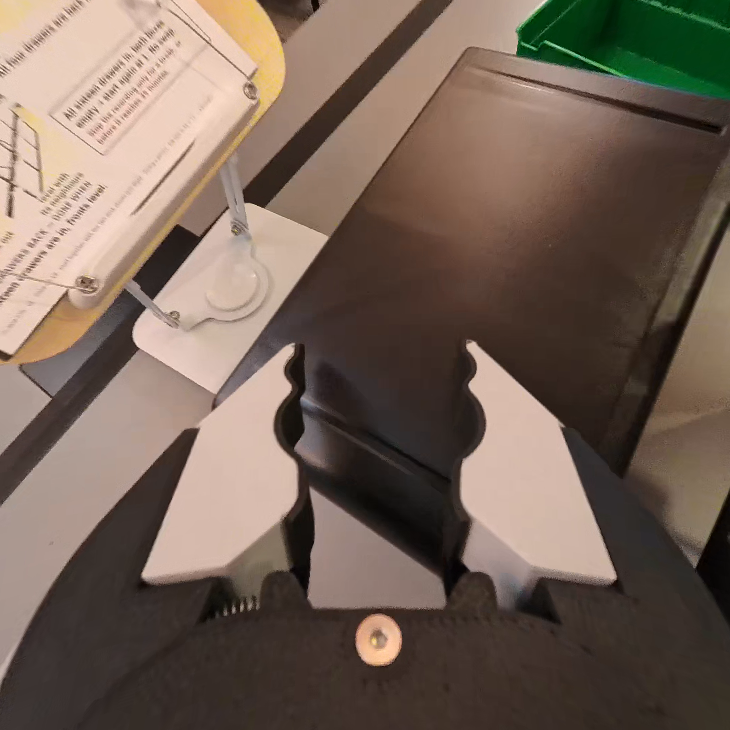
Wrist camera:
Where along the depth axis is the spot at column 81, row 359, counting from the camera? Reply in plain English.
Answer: I'd estimate 45.2 cm.
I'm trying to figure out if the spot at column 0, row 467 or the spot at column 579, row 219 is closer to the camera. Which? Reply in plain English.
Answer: I'd say the spot at column 579, row 219.
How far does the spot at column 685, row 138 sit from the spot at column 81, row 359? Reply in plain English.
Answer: About 56.7 cm apart.
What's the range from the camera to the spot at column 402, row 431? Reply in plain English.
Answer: Close to 14.4 cm.
